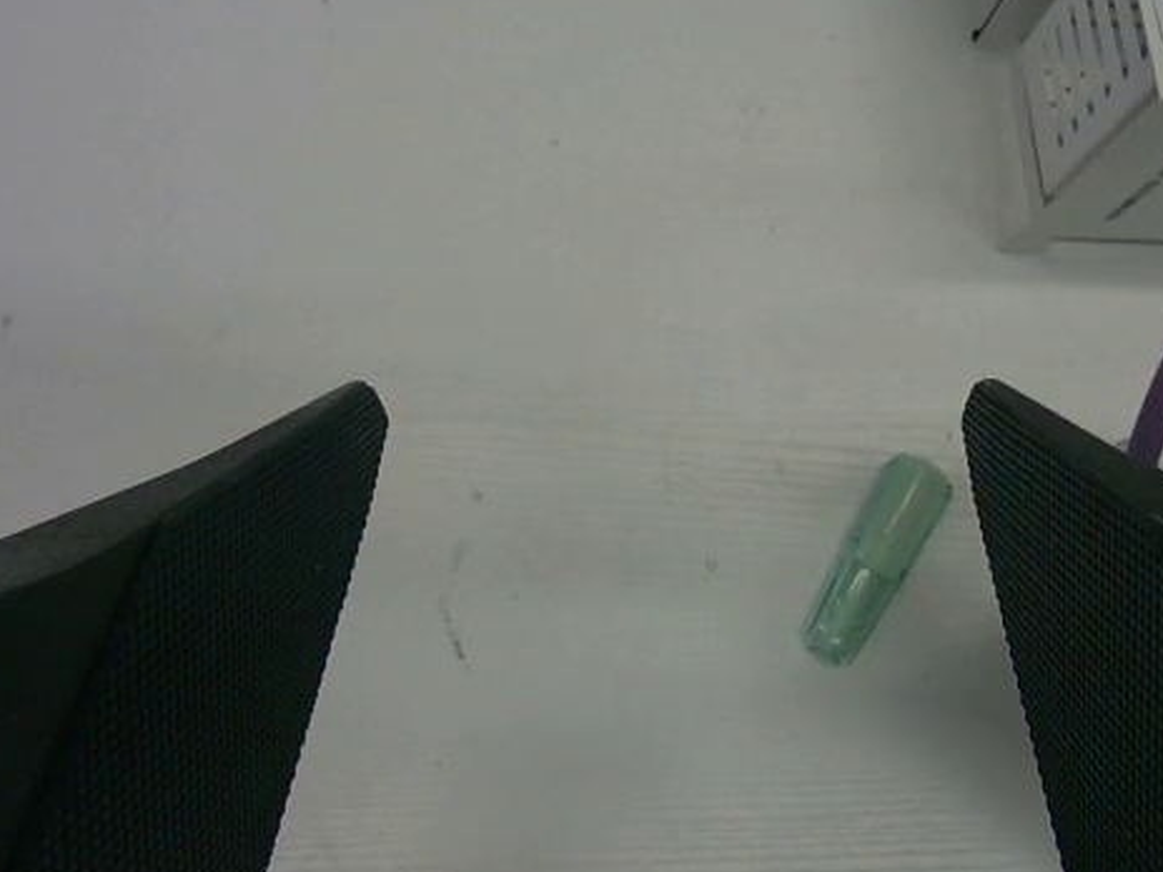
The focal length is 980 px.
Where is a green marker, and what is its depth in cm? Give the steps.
Position in the image: (876, 560)
Edges: (823, 660), (926, 462)
Apparent span = √((926 − 823)² + (660 − 462)²) = 223 px
Physical span ≈ 8.5 cm
Depth = focal length × physical span / apparent span = 980 × 8.5 / 223 = 37.4 cm
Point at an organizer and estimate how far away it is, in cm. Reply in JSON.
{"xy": [1151, 166], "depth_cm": 36.0}
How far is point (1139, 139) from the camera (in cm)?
34.1
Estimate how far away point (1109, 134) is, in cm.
36.4
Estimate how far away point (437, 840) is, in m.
0.328
